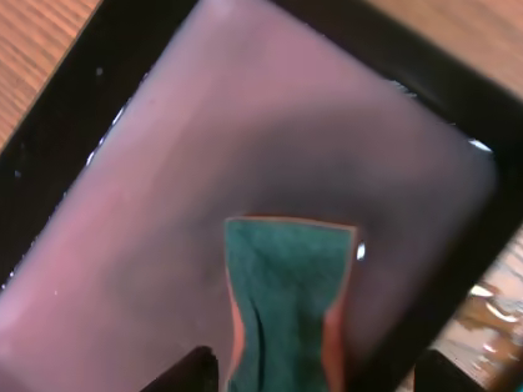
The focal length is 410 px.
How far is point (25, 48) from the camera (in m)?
0.219
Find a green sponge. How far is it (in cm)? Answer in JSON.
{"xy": [285, 311], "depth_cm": 16.8}
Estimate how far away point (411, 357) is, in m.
0.160
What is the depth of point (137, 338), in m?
0.204
